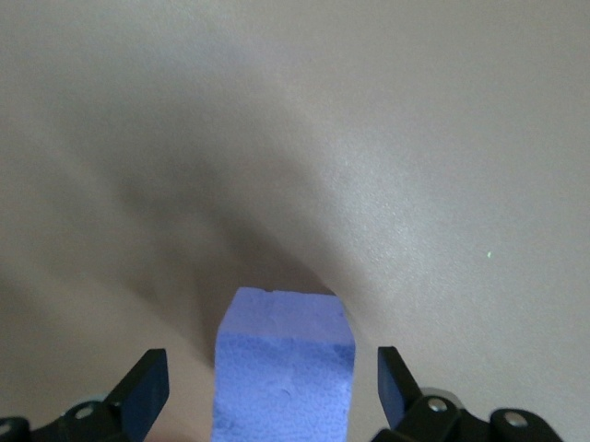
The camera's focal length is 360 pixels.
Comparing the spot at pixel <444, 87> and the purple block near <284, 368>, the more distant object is the spot at pixel <444, 87>.
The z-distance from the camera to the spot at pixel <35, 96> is 19cm.
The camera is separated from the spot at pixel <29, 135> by 19cm.
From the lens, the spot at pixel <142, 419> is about 12cm away.
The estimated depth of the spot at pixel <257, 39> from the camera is 19cm.
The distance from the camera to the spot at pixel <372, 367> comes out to 21cm.
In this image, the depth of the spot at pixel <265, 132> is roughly 19cm.
